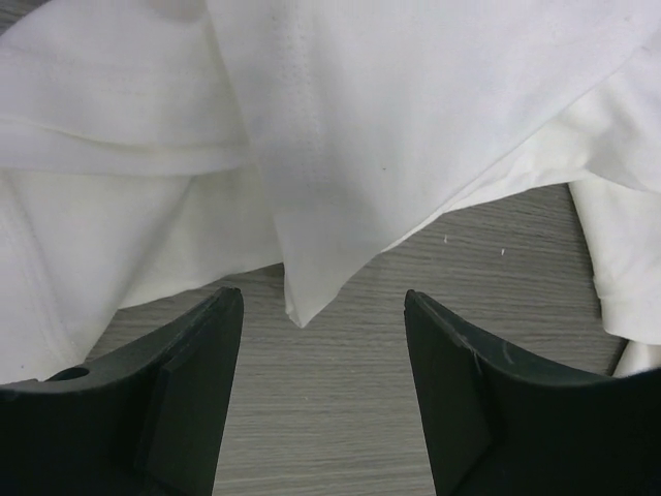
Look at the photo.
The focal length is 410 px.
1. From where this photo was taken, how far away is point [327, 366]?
Roughly 7.7 in from the viewpoint.
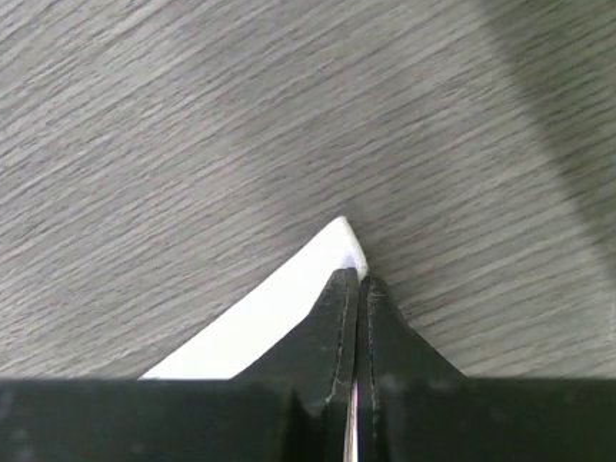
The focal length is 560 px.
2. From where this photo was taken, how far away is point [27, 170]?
Roughly 7.2 in from the viewpoint.
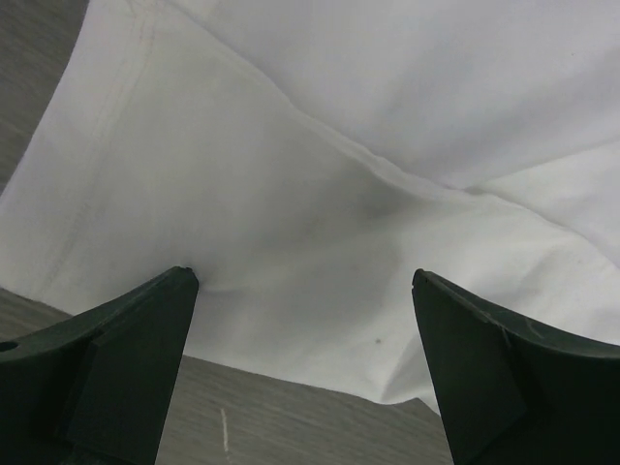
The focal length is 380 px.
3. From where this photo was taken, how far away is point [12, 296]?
Roughly 5.6 in from the viewpoint.
